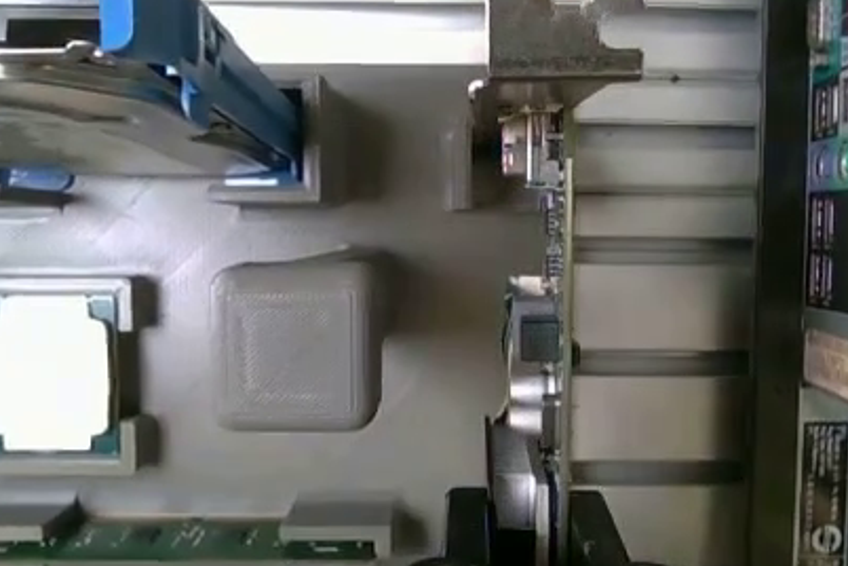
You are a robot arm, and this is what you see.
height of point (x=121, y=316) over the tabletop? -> roughly 18 millimeters
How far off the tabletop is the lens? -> roughly 289 millimeters
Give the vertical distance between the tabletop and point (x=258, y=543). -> roughly 24 millimeters
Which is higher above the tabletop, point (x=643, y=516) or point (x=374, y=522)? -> point (x=374, y=522)
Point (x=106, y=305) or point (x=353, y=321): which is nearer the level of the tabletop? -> point (x=106, y=305)
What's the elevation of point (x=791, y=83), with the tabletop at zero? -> roughly 20 millimeters
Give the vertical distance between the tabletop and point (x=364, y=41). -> roughly 0 millimeters
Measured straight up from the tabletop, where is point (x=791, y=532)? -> roughly 15 millimeters
